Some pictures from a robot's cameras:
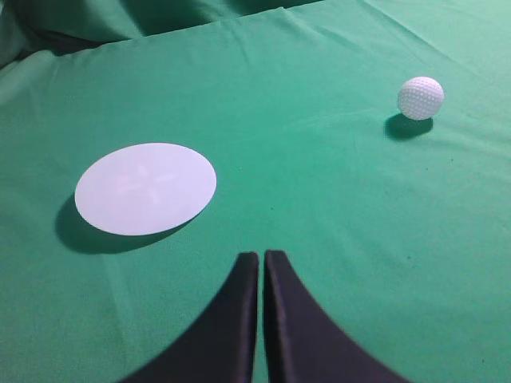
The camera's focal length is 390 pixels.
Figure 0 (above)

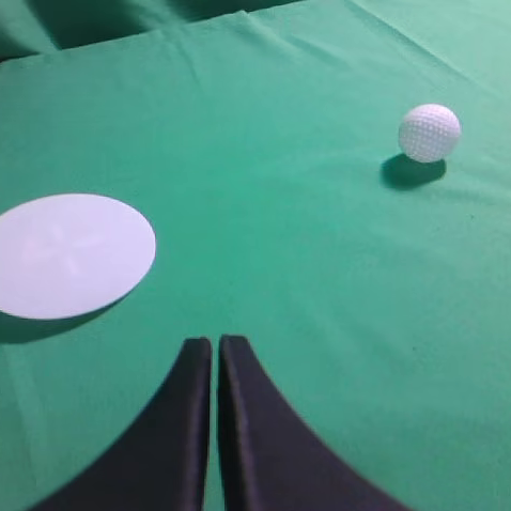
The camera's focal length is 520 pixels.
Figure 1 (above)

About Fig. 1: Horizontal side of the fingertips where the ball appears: right
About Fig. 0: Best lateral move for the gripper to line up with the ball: right.
